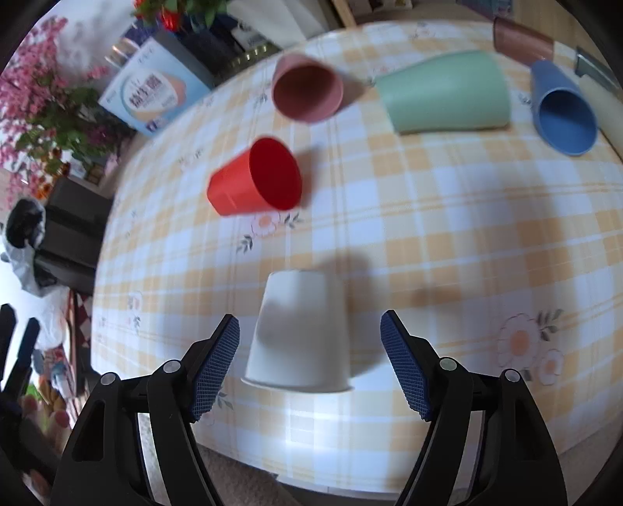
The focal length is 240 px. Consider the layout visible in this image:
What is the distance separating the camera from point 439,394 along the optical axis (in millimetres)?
62

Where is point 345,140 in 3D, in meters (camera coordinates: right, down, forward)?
(0.036, -0.111, 0.204)

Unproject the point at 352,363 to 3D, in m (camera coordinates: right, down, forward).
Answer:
(0.031, 0.071, 0.150)

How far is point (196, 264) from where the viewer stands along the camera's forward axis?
24.0cm

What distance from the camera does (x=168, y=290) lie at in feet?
0.830

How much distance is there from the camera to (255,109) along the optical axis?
287 mm

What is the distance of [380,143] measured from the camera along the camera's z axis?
0.188 meters

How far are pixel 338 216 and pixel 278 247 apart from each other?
5.6cm

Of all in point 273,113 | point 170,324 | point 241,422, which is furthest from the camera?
point 273,113

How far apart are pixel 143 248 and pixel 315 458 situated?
14.03 inches

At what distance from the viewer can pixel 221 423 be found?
0.176 meters

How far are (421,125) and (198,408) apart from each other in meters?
0.224

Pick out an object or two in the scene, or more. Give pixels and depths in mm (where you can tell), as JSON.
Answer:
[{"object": "green cup", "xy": [447, 92], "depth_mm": 120}, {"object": "red cup", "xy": [255, 177], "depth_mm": 162}, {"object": "white cup", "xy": [300, 330], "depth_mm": 122}, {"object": "copper tumbler", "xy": [519, 41]}, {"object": "pink cup", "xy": [307, 88], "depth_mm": 223}, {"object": "checked tablecloth", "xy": [447, 241], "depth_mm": 145}]

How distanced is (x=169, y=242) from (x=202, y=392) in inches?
10.28

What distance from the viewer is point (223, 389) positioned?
185mm

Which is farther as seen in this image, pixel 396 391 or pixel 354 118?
pixel 354 118

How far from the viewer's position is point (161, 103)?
0.444 m

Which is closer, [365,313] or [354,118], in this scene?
[365,313]
